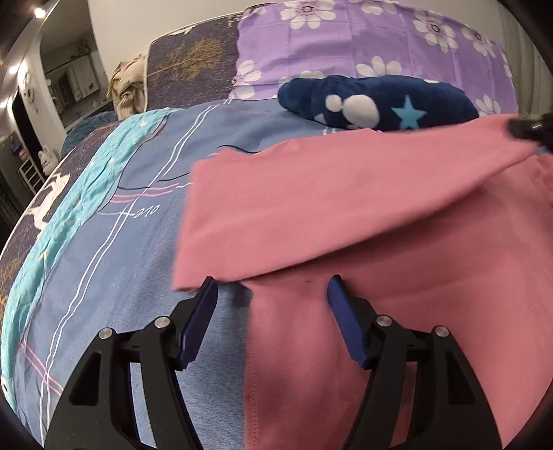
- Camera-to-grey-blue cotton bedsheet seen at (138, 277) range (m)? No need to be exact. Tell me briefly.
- Approximately 0.15 meters.
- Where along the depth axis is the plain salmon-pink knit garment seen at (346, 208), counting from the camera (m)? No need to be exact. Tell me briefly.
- Roughly 0.13 meters from the viewpoint.
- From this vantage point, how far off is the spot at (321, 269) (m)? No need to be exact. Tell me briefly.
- It's roughly 0.12 meters from the lens.
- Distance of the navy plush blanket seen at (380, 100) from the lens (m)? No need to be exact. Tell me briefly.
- About 0.25 meters.
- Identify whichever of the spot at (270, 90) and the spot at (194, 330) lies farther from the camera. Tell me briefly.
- The spot at (270, 90) is farther.
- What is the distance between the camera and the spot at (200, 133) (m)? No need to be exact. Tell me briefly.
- It's 0.40 meters away.
